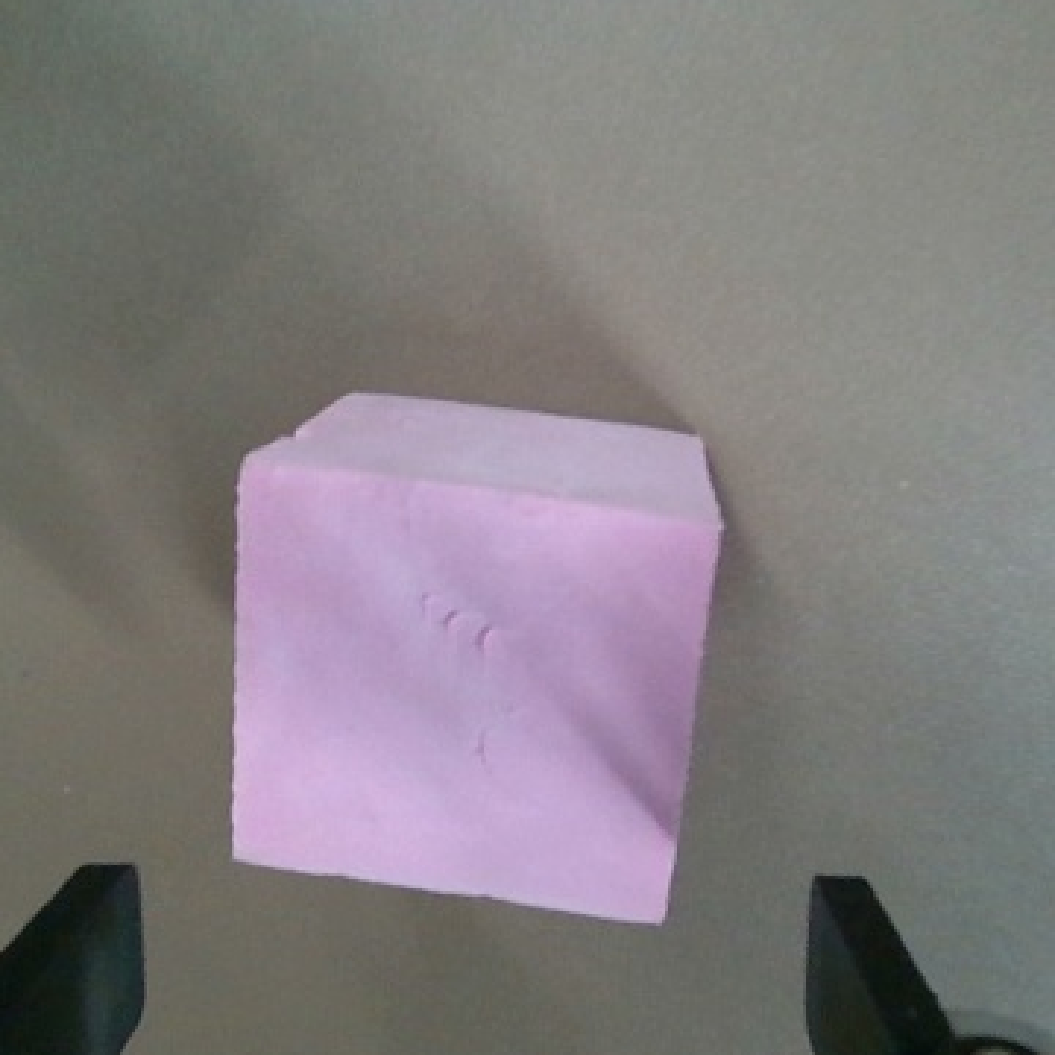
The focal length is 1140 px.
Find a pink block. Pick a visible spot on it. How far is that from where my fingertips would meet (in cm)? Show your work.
Where the fingertips would meet: at (477, 931), depth ≈ 16.4 cm
Pink block: at (476, 584), depth ≈ 14.8 cm
Ahead = object depth - fingertip depth = 14.8 - 16.4 = -1.6 cm
Right of the fingertips ≈ 0.1 cm
Down from the fingertips ≈ -5.2 cm
Straight-line distance = √(ahead² + right² + down²) = √((-1.6)² + 0.1² + (-5.2)²) = 5.4 cm
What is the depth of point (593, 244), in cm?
19.5
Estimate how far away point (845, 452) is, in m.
0.200
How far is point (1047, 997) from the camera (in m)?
0.222
